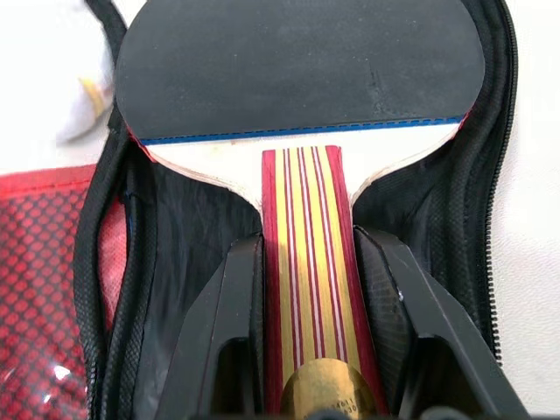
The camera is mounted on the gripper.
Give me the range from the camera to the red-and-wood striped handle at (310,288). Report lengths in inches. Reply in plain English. Its depth is about 3.1 inches.
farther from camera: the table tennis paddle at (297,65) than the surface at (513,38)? no
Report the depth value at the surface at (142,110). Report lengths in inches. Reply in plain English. The depth is 4.8 inches.
